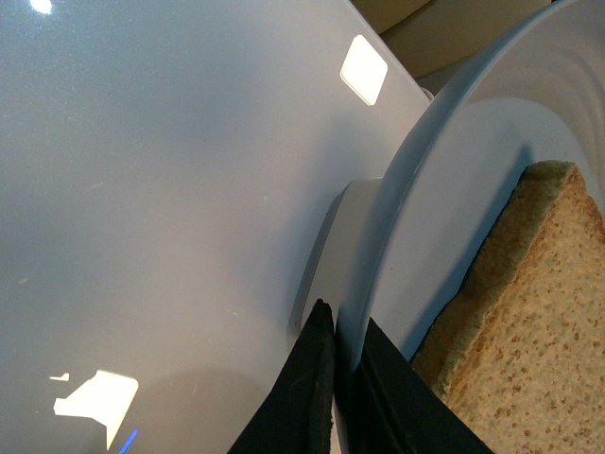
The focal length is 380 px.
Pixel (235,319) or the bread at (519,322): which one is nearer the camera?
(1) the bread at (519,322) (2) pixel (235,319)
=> (1)
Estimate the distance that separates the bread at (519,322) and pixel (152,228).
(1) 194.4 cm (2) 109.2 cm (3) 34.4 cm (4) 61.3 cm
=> (3)
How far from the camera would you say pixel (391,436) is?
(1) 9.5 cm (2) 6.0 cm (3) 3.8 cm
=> (2)
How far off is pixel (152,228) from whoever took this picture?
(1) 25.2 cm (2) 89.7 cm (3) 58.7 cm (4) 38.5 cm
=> (4)
